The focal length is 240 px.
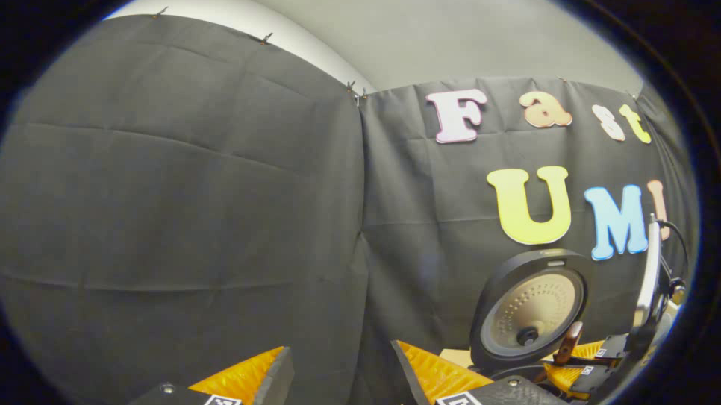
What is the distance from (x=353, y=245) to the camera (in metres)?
0.969

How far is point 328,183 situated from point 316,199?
114 mm

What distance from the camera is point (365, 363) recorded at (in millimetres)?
858

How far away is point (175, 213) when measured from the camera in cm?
42.9

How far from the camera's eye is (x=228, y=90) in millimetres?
620

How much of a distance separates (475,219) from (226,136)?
37.19 inches

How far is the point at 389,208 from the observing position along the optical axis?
1.054m

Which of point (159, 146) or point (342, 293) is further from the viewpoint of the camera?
point (342, 293)

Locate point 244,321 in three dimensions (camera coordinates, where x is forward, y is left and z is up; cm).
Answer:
(49.5, 30.0, -34.8)

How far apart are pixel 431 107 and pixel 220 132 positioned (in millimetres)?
1018

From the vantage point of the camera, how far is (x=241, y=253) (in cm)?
55.6

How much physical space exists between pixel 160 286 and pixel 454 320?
0.992 meters

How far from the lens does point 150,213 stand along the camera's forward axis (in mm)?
373

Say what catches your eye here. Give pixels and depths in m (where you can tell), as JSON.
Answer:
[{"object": "wooden spoon", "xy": [571, 334]}, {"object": "rice cooker", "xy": [529, 310], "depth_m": 0.313}]

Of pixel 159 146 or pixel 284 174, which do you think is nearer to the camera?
pixel 159 146

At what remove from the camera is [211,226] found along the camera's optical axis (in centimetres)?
50.5

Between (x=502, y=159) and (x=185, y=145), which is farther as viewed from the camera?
(x=502, y=159)

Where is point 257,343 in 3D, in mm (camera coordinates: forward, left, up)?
(495, 276, -432)
